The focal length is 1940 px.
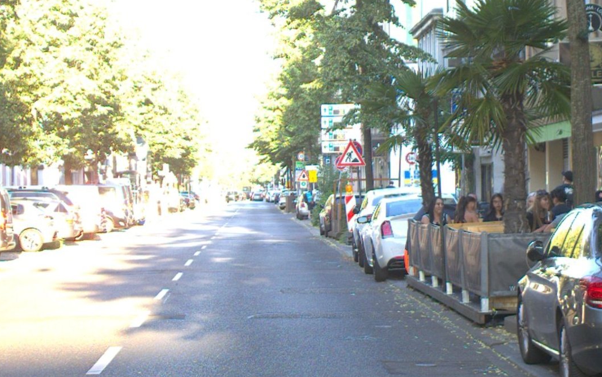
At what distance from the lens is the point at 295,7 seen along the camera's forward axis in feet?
186

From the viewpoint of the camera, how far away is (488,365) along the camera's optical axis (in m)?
17.9

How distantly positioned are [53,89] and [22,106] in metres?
11.4

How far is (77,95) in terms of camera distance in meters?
65.4

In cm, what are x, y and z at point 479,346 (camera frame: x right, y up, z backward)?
(182, -160, -1974)

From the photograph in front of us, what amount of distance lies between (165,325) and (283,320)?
5.48ft

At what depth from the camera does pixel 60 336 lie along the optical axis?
21.6 m

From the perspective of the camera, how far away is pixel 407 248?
34170mm

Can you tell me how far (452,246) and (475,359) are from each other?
822 cm

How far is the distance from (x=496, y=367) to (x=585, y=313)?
4.07 m

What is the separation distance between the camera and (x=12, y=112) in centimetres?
6624

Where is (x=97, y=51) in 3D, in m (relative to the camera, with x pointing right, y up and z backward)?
(-7.03, 4.71, -67.23)

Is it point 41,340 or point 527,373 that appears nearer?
point 527,373

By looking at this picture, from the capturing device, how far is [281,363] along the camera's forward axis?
716 inches

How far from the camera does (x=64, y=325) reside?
23.7m

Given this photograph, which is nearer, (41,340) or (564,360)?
(564,360)

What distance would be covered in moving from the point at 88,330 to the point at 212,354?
377cm

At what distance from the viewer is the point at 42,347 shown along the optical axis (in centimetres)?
1996

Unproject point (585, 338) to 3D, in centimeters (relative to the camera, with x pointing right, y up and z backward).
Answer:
(211, -110, -1444)

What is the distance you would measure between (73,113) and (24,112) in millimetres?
22281
